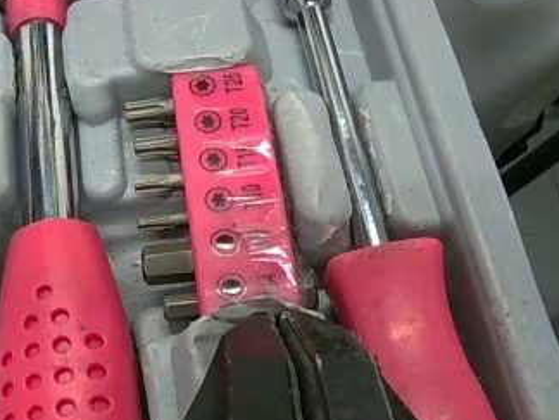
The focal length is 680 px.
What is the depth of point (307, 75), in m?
0.123
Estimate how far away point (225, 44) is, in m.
0.115
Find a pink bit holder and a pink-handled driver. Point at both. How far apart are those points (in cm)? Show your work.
Pink bit holder: pixel (219, 180), depth ≈ 10.6 cm
Pink-handled driver: pixel (427, 355), depth ≈ 9.2 cm
Offset in the image plane ≈ 3.8 cm
Depth offset = 10.6 - 9.2 = 1.4 cm
Total distance = sqrt(offset in the image plane^2 + depth offset^2) = sqrt(3.8^2 + 1.4^2) = 4.0 cm
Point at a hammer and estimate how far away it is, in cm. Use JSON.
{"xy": [42, 199], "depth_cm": 11.0}
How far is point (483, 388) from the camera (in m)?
0.100
